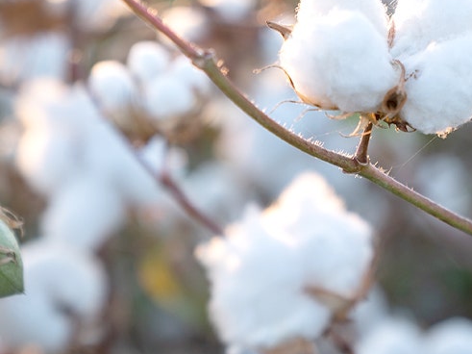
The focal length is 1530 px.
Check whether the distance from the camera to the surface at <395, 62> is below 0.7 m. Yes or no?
Yes
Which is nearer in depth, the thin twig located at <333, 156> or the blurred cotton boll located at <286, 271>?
The thin twig
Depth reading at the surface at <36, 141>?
0.785 m
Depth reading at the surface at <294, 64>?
0.425 m
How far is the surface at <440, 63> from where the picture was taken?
0.426 m
